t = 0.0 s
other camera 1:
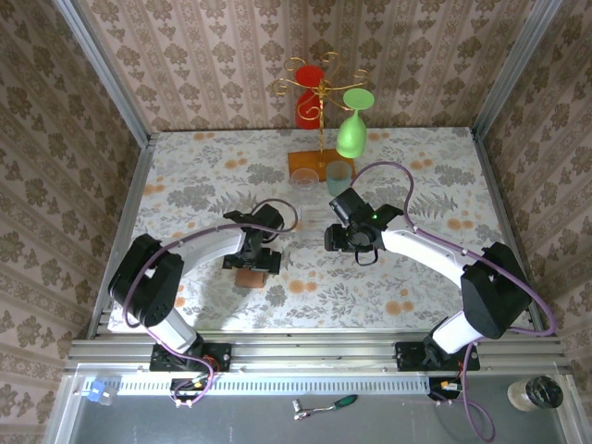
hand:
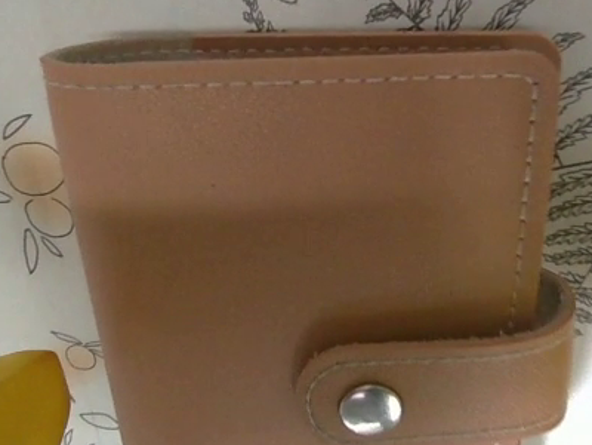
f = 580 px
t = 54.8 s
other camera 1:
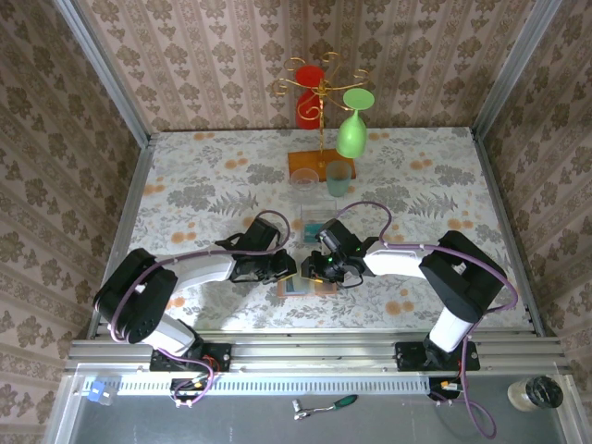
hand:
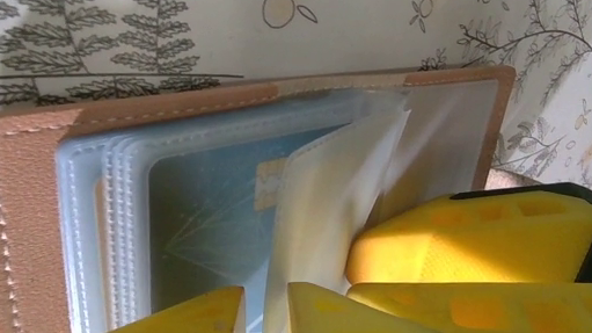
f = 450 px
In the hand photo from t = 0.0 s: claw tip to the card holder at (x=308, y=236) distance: 2.6 cm.
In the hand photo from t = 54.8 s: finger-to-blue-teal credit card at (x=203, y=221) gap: 2.3 cm.
